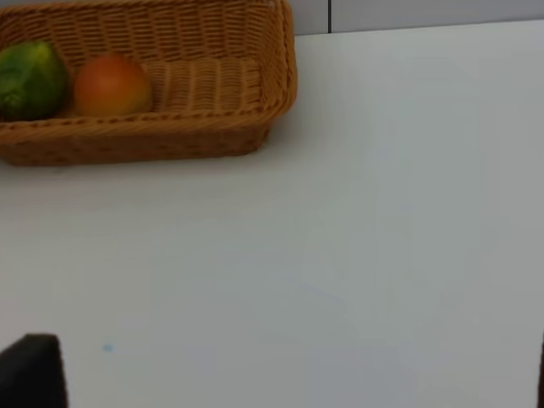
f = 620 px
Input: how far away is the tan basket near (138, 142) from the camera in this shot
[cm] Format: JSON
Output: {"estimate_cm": 51.2}
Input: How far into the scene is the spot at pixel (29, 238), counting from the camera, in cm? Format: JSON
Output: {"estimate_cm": 49.9}
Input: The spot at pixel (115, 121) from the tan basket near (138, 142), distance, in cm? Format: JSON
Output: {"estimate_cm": 2.8}
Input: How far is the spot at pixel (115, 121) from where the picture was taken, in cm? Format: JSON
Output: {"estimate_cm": 49.3}
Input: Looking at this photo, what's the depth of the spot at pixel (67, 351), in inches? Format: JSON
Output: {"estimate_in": 16.8}
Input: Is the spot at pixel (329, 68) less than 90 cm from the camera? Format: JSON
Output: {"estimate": true}
